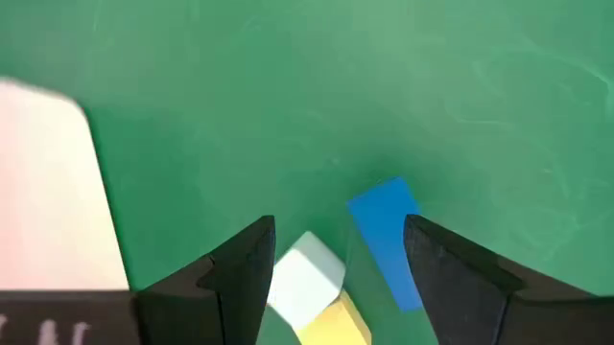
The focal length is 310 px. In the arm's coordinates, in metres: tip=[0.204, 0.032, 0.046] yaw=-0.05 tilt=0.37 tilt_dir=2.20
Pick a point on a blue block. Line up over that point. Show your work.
Blue block: pixel (380, 209)
Where the gripper would land: (350, 207)
Gap right in the picture ~ 0.014 m
Gap up in the picture ~ 0.000 m
Picture right, in the arm's axes = (cos(yaw), sin(yaw)) = (cos(-0.05), sin(-0.05)) = (0.999, -0.050)
Picture up, in the arm's axes = (-sin(yaw), cos(yaw)) = (0.050, 0.999)
Move = gap right * picture right + gap up * picture up = 0.014 * (0.999, -0.050) + 0.000 * (0.050, 0.999) = (0.014, -0.001) m
Target = tip + move = (0.204, 0.032) + (0.014, -0.001) = (0.218, 0.031) m
Distance to move = sqrt(0.014**2 + (-0.001)**2) = 0.014 m
Lined up already (within 0.02 m)? 0.014 < 0.02, so yes
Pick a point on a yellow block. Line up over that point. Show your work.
Yellow block: pixel (338, 329)
Where the gripper would land: (350, 207)
Gap right in the picture ~ -0.004 m
Gap up in the picture ~ -0.058 m
Picture right, in the arm's axes = (cos(yaw), sin(yaw)) = (cos(-0.05), sin(-0.05)) = (0.999, -0.050)
Picture up, in the arm's axes = (-sin(yaw), cos(yaw)) = (0.050, 0.999)
Move = gap right * picture right + gap up * picture up = -0.004 * (0.999, -0.050) + (-0.058) * (0.050, 0.999) = (-0.007, -0.058) m
Target = tip + move = (0.204, 0.032) + (-0.007, -0.058) = (0.197, -0.026) m
Distance to move = sqrt((-0.007)**2 + (-0.058)**2) = 0.058 m
Lined up already (within 0.02 m)? 0.058 >= 0.02, so no
